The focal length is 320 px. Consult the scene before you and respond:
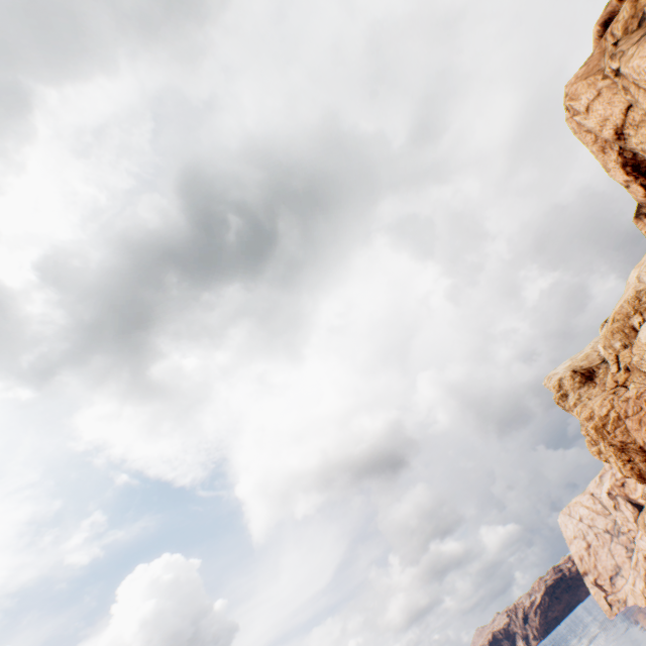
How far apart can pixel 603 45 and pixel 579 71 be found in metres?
1.04

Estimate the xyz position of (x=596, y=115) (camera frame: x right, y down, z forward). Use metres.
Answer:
(11.51, -8.74, 13.62)

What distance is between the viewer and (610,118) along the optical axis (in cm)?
1328

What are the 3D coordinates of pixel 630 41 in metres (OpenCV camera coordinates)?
(10.80, -9.88, 11.35)

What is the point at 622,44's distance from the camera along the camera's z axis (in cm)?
1198

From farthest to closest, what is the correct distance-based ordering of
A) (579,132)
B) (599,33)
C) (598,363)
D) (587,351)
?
1. (587,351)
2. (598,363)
3. (599,33)
4. (579,132)

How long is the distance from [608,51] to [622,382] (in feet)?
189

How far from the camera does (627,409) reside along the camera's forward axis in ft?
157

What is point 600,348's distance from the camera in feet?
190

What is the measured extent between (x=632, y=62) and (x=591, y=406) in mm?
62207

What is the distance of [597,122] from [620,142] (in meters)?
1.44

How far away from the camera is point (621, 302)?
177 ft

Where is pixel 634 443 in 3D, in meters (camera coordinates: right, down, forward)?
(45.43, 17.60, 47.12)

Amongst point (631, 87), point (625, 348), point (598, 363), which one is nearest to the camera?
point (631, 87)

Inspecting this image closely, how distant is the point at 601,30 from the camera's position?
1702 centimetres

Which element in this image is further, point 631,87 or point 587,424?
point 587,424

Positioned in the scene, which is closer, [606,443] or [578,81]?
[578,81]

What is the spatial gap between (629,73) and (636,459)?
196 feet

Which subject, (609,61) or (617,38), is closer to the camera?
(609,61)

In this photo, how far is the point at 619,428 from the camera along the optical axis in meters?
48.6

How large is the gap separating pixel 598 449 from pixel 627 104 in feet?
206

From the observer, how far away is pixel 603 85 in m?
12.6

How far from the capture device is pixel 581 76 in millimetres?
14328
